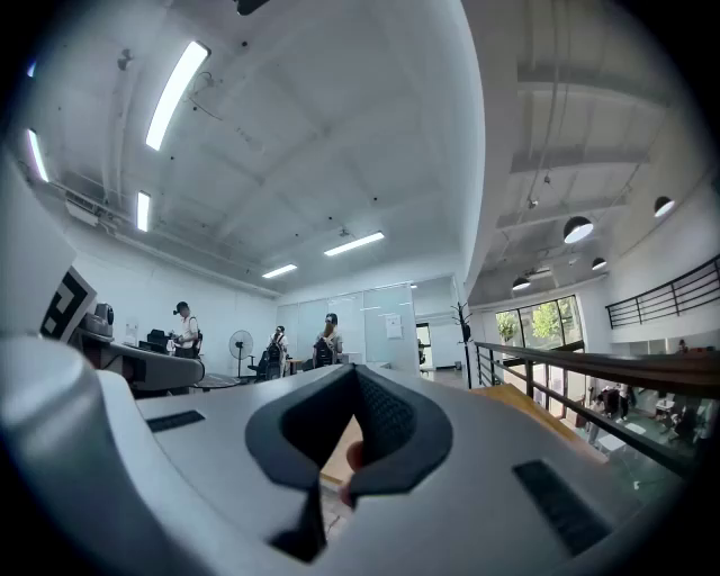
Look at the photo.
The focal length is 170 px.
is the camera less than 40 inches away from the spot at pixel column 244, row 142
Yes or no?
no
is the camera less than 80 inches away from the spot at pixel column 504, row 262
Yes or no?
no
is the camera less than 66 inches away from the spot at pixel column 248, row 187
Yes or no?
no
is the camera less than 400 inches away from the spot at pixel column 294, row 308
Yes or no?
yes
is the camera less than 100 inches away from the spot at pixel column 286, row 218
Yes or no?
no
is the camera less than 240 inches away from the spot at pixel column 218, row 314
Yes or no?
yes
